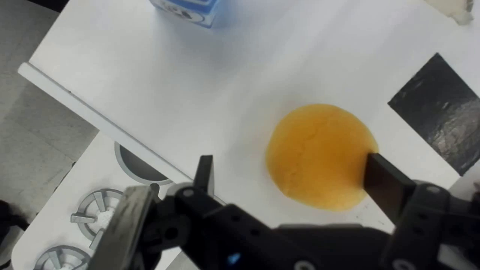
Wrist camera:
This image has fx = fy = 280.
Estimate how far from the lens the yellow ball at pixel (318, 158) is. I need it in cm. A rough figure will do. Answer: 15 cm
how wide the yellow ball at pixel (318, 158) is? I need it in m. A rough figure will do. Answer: 0.06 m
